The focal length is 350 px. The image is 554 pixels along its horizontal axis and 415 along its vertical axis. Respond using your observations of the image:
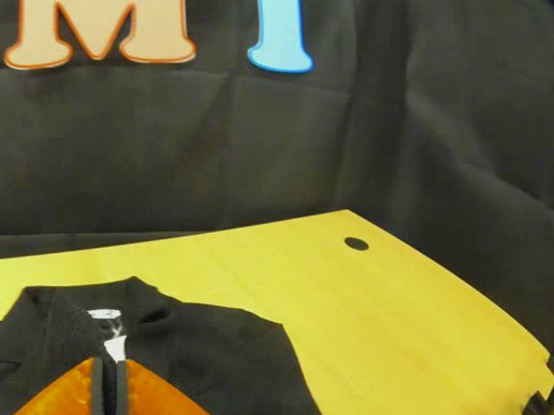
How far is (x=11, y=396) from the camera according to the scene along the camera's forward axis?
0.18 m

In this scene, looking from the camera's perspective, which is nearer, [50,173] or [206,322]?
[206,322]

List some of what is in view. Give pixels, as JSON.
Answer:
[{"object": "small white tag", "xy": [116, 351]}]

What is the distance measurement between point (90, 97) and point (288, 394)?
1.837 feet

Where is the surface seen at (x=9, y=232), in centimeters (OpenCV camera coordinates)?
(-47.8, 5.1, 47.5)

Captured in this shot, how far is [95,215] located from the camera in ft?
1.85

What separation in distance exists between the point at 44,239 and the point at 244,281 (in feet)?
1.26

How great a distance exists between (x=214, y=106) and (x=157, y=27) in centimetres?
20.0

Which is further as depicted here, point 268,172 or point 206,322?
point 268,172

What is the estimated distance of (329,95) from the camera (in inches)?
29.71

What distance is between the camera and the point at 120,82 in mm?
500

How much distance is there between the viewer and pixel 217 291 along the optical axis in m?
0.44

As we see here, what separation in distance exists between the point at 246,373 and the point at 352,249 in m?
0.40

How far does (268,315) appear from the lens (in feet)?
1.36

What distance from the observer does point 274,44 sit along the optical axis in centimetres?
63.8

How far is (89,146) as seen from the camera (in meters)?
0.51

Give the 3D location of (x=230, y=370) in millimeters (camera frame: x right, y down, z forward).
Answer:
(-30, 175, 294)

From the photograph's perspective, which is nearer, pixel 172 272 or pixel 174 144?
pixel 172 272
